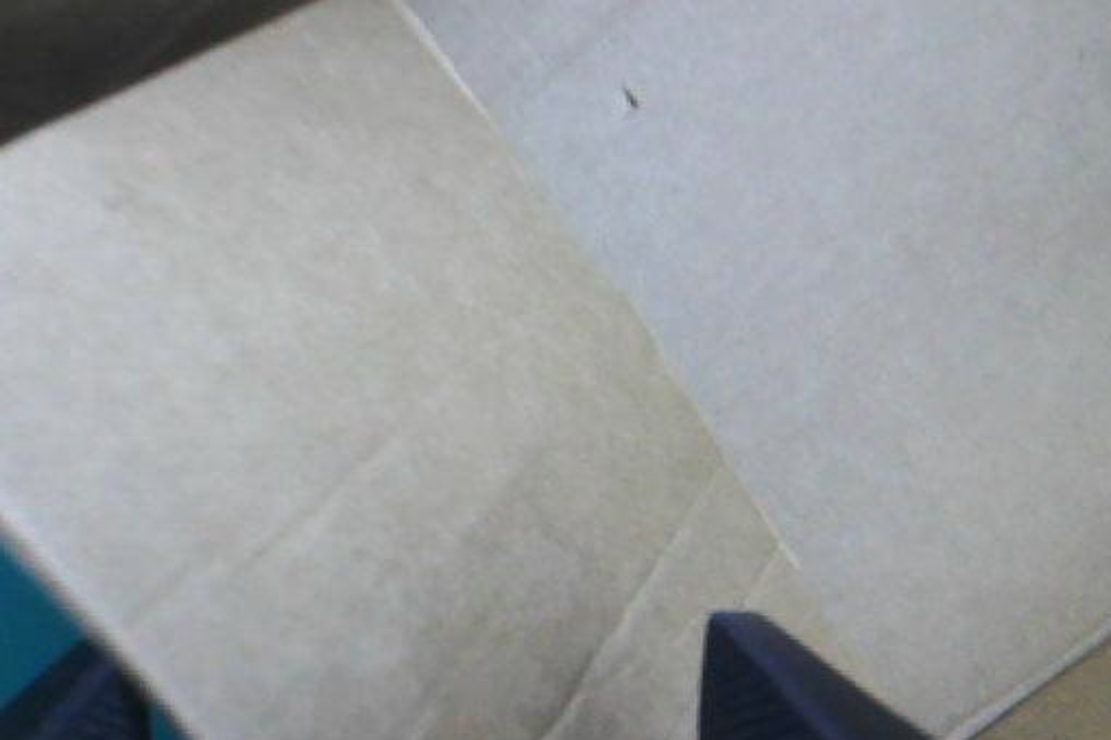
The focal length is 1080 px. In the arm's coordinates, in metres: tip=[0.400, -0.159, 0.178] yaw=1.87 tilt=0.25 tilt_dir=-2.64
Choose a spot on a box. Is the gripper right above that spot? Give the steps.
Box: pixel (335, 450)
Going straight down, the gripper lands at: (425, 689)
Error right in the image ≈ -0.011 m
Error up in the image ≈ 0.026 m
Image right, in the arm's axes = (cos(yaw), sin(yaw)) = (cos(1.87), sin(1.87)) = (-0.295, 0.956)
Image up, in the arm's axes = (-sin(yaw), cos(yaw)) = (-0.956, -0.295)
Move = error right · image right + error up · image up = -0.011 · (-0.295, 0.956) + 0.026 · (-0.956, -0.295) = (-0.022, -0.018) m
Target = tip + move = (0.400, -0.159) + (-0.022, -0.018) = (0.378, -0.177) m
Length of the move = √((-0.022)² + (-0.018)²) = 0.028 m
Lined up (within 0.02 m)? 0.028 ≥ 0.02, so no
